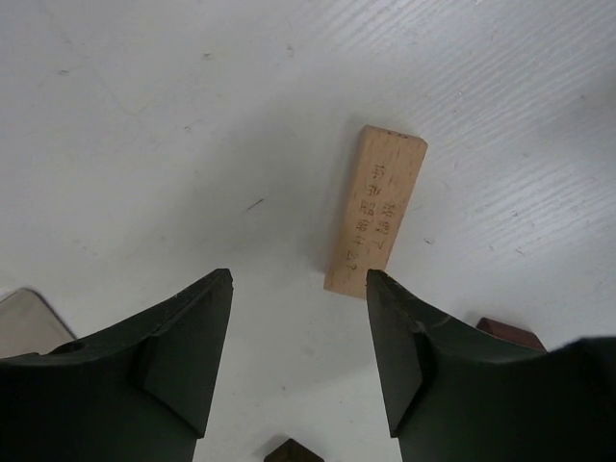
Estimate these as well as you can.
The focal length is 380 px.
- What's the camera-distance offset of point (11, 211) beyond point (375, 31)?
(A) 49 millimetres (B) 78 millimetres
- (A) 49 millimetres
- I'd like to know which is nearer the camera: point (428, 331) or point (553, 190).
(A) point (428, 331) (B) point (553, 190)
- (A) point (428, 331)
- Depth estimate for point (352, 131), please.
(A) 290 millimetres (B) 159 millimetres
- (B) 159 millimetres
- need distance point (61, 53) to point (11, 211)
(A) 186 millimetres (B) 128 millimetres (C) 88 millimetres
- (C) 88 millimetres
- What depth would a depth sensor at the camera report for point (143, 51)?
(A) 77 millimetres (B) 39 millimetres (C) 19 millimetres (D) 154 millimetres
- (D) 154 millimetres
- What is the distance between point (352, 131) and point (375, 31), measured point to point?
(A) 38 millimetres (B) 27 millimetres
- (A) 38 millimetres
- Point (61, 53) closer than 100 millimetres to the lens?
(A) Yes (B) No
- (B) No
